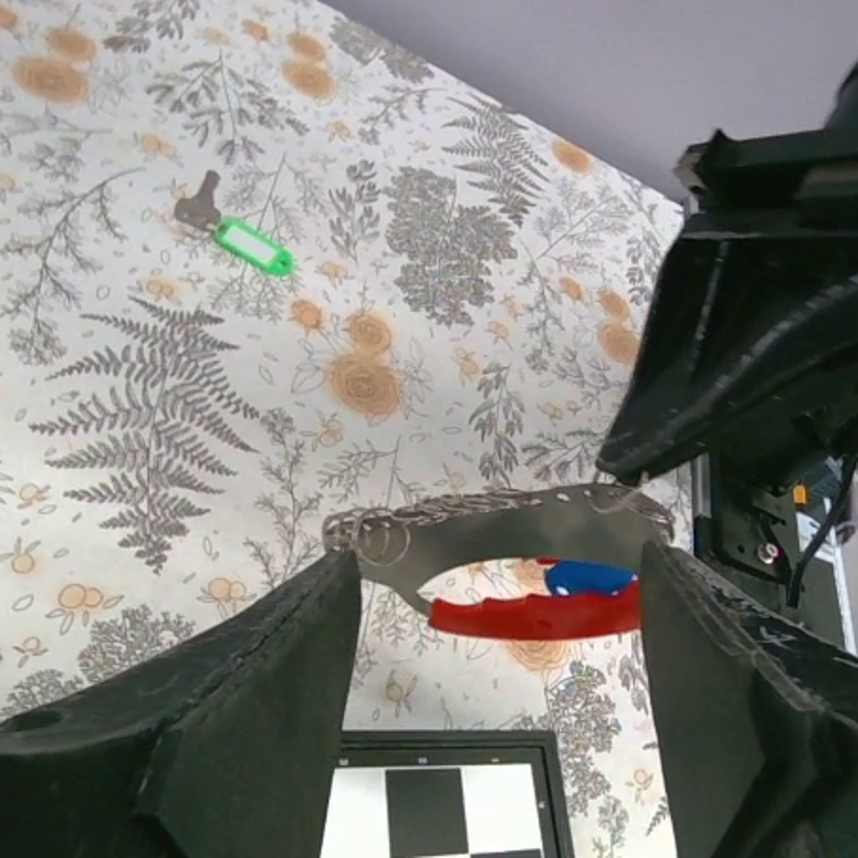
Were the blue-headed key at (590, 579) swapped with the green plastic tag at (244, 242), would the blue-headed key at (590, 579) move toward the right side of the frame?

no

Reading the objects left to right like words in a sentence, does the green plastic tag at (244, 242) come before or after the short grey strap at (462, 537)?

before

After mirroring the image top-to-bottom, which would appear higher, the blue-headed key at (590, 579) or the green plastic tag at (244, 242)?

the blue-headed key

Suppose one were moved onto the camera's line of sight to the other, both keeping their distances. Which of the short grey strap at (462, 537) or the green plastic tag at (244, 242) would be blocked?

the green plastic tag

